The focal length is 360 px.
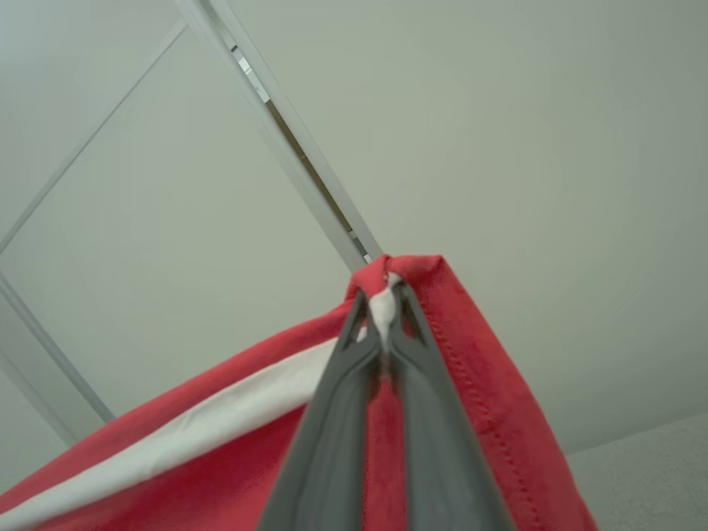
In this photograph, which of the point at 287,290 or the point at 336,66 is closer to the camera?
the point at 336,66

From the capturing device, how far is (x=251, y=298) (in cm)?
80.8

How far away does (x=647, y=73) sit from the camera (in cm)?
45.7

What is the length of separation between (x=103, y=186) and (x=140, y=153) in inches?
5.28

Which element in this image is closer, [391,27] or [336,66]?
[391,27]

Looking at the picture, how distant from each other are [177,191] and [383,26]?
506 mm

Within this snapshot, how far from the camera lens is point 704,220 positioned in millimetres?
537

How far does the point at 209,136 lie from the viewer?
2.282ft

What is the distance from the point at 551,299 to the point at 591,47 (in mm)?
402

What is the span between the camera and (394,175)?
1.991 feet

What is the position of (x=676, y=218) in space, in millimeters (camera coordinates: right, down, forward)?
(519, -75, 547)

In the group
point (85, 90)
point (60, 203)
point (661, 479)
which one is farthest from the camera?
point (60, 203)

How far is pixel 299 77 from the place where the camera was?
0.599m

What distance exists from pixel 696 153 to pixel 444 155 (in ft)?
1.211

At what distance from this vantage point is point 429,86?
1.788ft

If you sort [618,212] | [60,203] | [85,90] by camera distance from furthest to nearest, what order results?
1. [60,203]
2. [85,90]
3. [618,212]

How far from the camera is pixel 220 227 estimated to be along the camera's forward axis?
0.763 meters

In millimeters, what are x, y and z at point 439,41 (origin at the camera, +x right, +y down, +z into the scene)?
(124, -326, 518)

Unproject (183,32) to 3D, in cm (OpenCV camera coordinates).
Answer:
(-29.5, -40.4, 63.0)

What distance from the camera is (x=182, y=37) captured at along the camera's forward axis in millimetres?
636

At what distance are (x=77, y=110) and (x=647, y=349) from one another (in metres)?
1.198

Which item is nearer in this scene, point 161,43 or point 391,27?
point 391,27

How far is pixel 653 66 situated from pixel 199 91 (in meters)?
0.715
